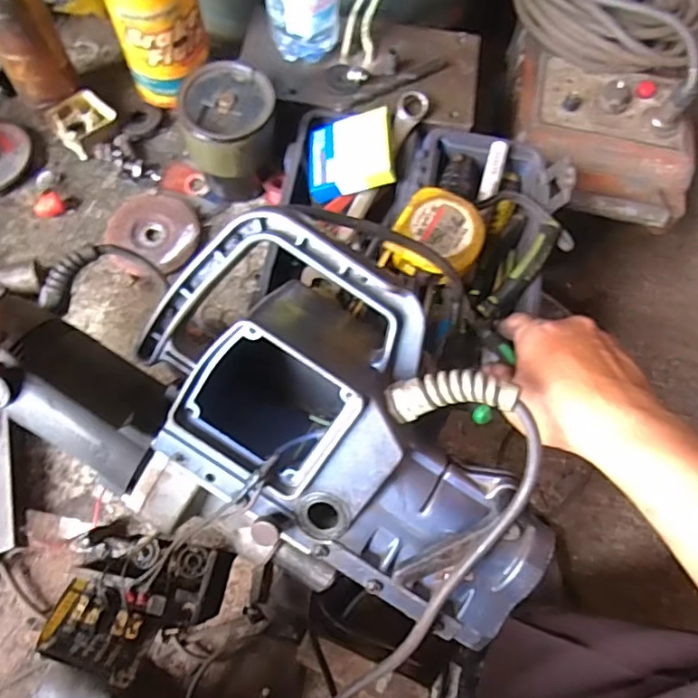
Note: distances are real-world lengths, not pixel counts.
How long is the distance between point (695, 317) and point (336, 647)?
0.73m

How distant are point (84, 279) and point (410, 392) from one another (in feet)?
1.21

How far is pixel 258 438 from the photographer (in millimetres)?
450

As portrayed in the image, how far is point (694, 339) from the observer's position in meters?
0.89

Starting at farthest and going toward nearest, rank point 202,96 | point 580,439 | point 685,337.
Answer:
point 685,337
point 202,96
point 580,439

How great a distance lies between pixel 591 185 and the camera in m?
0.66

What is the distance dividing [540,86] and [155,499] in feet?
1.95

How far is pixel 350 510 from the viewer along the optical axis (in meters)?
0.38

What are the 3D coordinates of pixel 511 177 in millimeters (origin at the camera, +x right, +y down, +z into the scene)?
(161, -170, 570)

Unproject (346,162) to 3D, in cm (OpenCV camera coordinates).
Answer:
(-0.2, -17.2, 53.1)

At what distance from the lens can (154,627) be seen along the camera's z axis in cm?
46.6

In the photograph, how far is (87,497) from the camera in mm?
486

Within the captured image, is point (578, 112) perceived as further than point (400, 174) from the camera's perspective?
Yes

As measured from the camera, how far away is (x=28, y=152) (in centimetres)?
60.0

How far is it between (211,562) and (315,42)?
49.5 cm

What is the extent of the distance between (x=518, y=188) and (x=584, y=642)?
1.356ft

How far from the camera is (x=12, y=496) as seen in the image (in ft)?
1.52

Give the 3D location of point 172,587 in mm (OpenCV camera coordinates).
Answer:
(-146, 196, 474)

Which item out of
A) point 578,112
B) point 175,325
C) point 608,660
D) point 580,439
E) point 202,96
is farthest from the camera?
point 578,112

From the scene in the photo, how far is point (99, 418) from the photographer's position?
1.350ft

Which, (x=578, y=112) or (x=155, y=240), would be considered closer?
(x=155, y=240)

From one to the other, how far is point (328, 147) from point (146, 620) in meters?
0.44

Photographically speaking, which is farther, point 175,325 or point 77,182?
point 77,182
